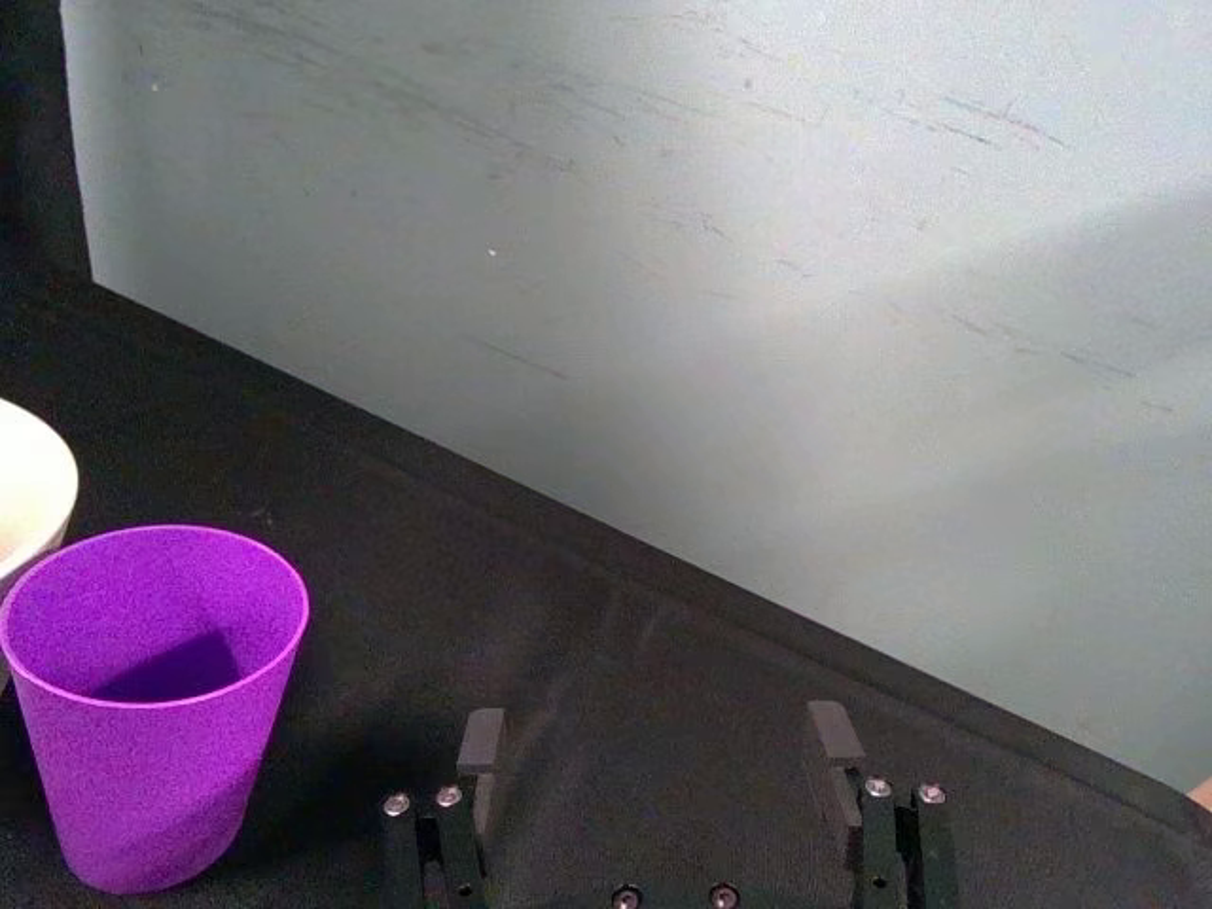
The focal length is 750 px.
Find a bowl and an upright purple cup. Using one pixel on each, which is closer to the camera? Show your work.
Bowl: pixel (29, 493), depth ≈ 22.8 cm
Upright purple cup: pixel (152, 709), depth ≈ 15.2 cm
Depths: 15.2 < 22.8
Closer to the camera: upright purple cup
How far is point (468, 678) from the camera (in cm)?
30.0
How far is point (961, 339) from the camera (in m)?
0.60
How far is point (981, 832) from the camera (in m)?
0.31
